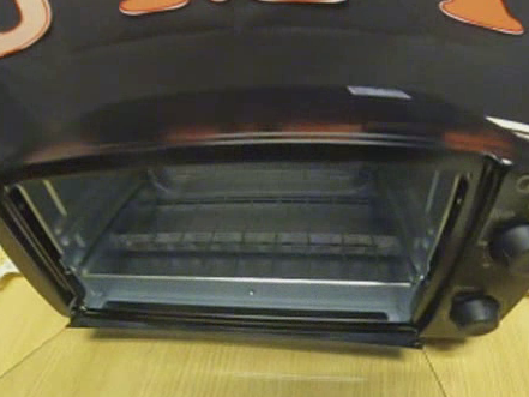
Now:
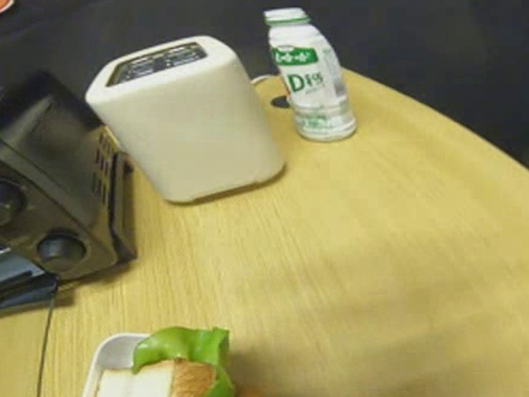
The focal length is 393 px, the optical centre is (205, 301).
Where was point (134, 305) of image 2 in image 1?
[476, 381]
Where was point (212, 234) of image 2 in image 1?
out of view
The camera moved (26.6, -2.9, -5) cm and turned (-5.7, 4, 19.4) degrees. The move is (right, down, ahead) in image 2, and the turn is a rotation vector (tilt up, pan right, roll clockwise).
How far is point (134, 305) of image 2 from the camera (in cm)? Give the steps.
Same point in image 1: (476, 381)
Lens distortion: too large to triangulate
Depth ≈ 32.3 cm
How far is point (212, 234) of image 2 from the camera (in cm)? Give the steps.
Same point in image 1: out of view, so can't triangulate
Depth ≈ 32.8 cm
